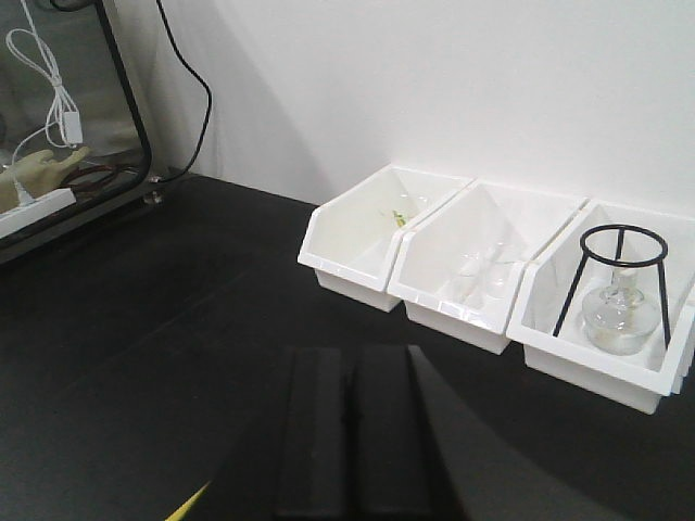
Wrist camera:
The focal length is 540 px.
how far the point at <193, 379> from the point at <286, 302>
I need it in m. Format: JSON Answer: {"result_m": 0.173}
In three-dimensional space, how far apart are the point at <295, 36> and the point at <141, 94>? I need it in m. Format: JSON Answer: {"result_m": 0.385}
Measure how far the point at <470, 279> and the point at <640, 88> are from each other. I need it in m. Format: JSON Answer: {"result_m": 0.307}
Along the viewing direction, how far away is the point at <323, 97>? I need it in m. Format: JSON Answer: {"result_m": 0.907}
